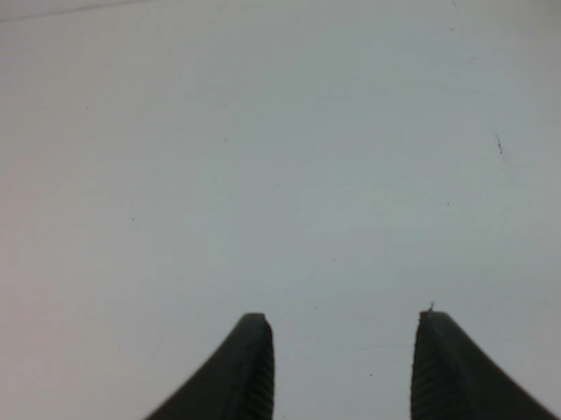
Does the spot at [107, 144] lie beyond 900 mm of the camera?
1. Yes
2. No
2.
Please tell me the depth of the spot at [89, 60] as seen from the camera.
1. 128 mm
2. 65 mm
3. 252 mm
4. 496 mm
4.
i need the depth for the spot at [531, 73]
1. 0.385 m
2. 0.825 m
1.
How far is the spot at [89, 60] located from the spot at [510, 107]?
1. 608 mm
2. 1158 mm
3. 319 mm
3.
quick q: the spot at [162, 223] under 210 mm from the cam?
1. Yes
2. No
2.
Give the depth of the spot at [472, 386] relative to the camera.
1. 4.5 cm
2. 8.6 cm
2.
